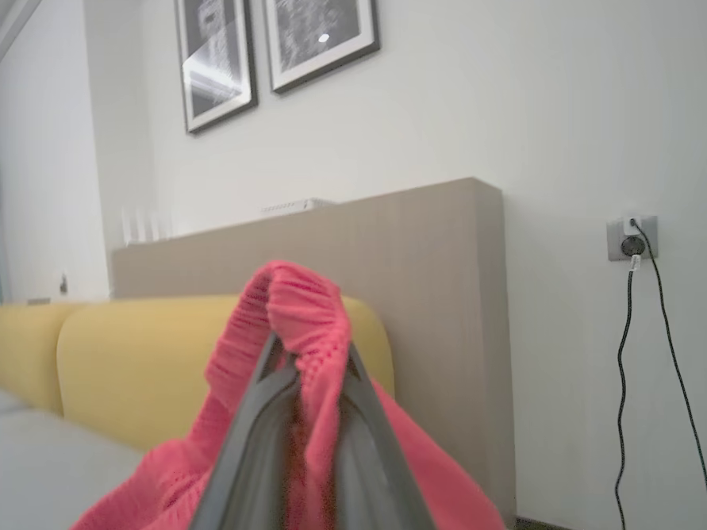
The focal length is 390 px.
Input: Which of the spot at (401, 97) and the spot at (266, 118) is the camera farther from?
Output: The spot at (266, 118)
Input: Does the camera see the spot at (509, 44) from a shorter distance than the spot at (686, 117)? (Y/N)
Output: N
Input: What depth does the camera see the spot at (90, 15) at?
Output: 1.593 m
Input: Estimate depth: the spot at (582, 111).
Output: 0.935 m
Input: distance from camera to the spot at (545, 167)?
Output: 0.973 m
